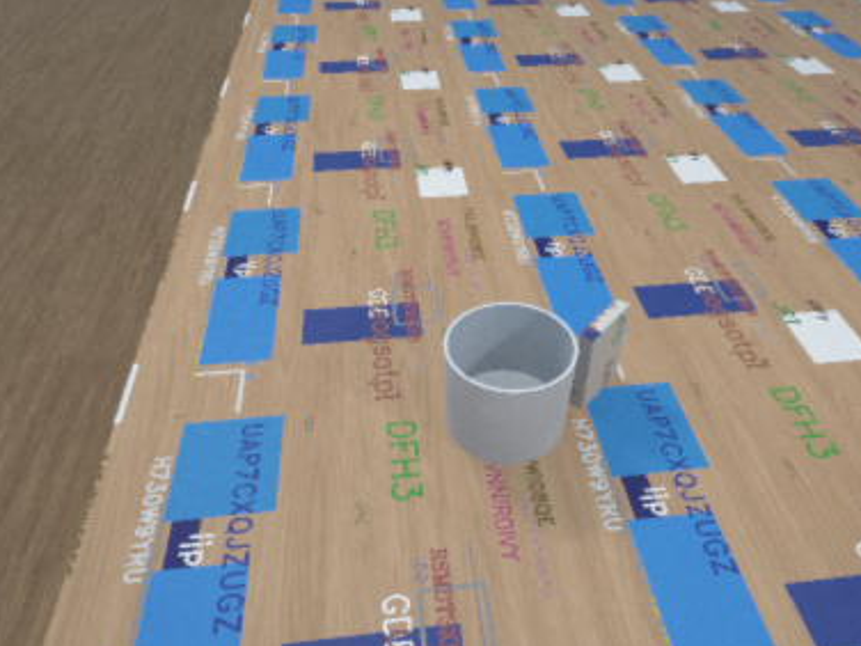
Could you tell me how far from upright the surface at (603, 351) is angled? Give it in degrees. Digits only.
1

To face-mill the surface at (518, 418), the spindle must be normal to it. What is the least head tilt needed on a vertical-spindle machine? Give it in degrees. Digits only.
88

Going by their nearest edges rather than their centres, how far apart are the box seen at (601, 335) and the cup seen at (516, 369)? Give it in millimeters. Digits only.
5

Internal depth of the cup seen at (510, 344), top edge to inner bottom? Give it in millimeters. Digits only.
53

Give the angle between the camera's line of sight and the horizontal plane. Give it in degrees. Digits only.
40

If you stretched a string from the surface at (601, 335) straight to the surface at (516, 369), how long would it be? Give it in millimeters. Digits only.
68

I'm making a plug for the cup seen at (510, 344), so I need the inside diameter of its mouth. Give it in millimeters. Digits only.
71

